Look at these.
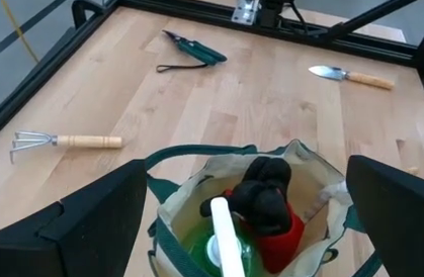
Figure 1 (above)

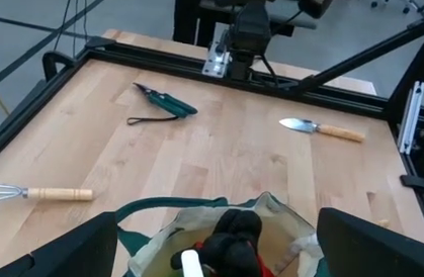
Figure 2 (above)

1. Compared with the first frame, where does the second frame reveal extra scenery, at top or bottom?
top
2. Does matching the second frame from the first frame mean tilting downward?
no
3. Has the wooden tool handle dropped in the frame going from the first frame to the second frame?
yes
